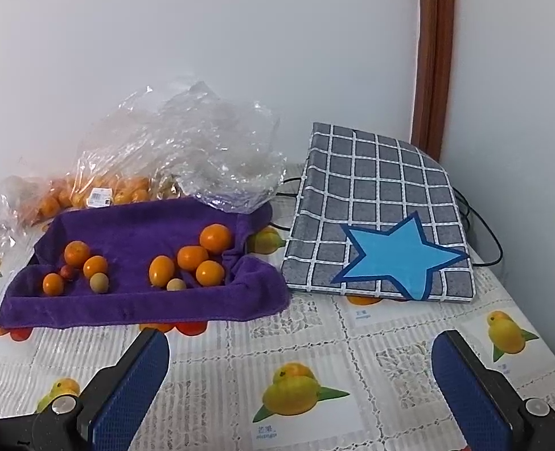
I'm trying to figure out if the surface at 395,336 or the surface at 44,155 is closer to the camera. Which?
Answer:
surface at 395,336
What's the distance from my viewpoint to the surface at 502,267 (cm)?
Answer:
51.3
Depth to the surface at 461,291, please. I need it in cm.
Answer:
36.0
